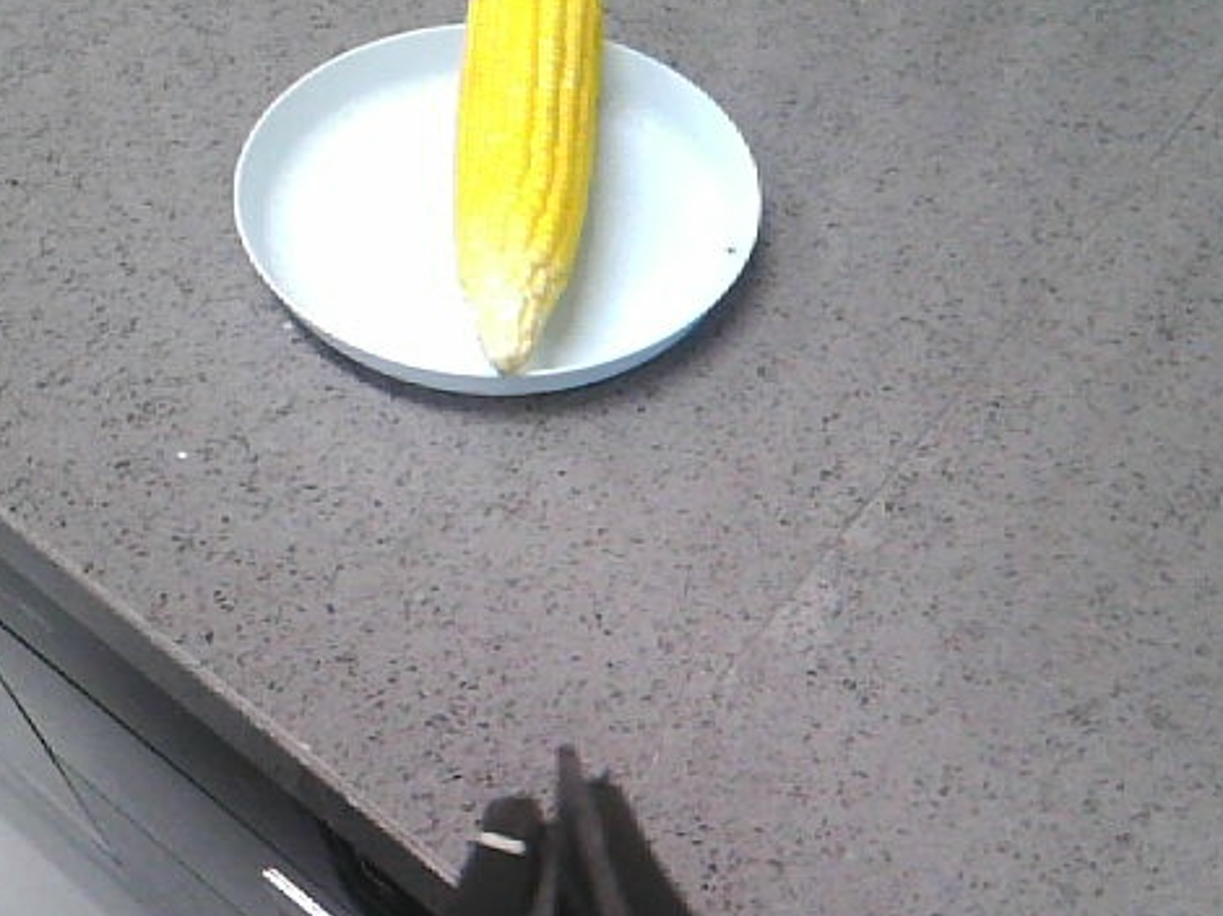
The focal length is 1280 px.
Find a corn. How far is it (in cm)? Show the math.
Position in the image: (532, 22)
Edges: (455, 155), (593, 163)
Apparent size = √((593 - 455)² + (163 - 155)²) = 138 px
Real size ≈ 4.6 cm
Depth = focal length · real size / apparent size = 1280 · 4.6 / 138 = 42.7 cm
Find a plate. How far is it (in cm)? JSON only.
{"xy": [347, 165], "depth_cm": 47.6}
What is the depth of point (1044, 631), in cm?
37.7
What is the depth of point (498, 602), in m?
0.38
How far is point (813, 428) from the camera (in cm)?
41.8
